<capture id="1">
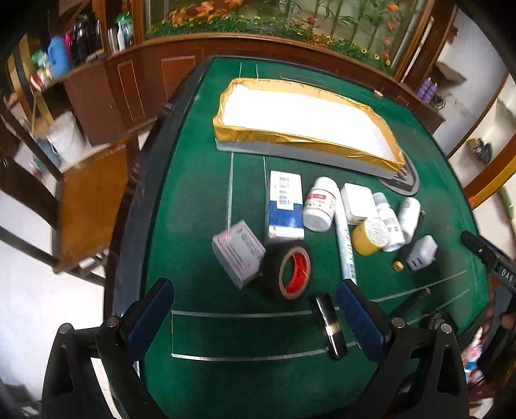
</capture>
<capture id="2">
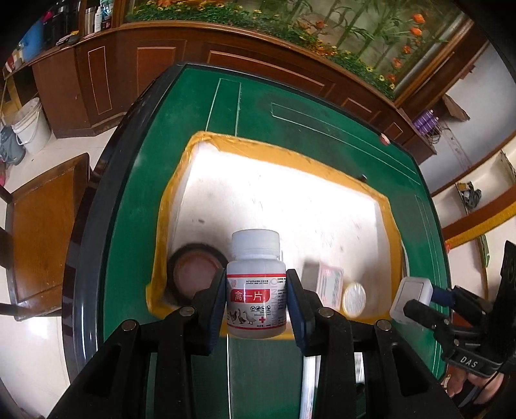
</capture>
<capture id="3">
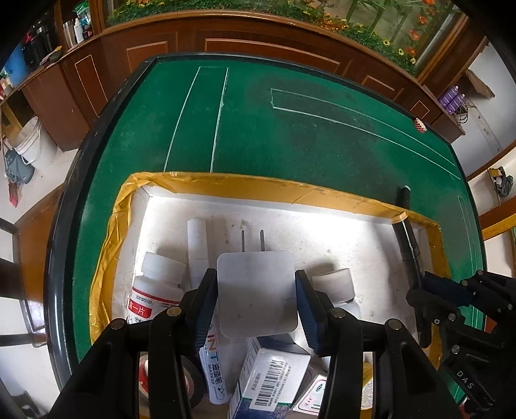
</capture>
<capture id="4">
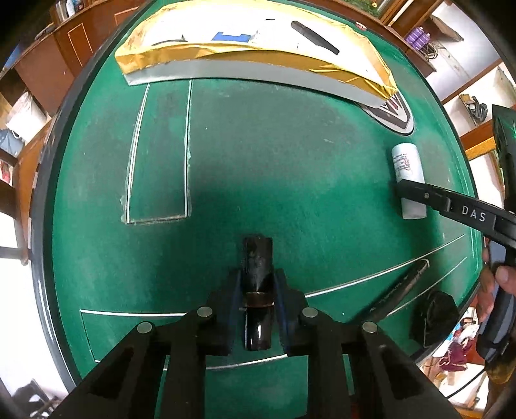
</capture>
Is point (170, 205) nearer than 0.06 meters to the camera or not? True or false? False.
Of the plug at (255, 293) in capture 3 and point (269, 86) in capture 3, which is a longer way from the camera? point (269, 86) in capture 3
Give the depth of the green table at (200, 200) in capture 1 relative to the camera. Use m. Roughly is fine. 0.22
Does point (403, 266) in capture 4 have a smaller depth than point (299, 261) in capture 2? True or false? True.
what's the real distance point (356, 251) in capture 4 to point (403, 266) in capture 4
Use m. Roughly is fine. 0.07
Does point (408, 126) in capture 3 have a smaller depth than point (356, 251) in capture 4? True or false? False.
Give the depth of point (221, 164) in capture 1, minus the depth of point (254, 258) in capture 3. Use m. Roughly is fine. 0.14
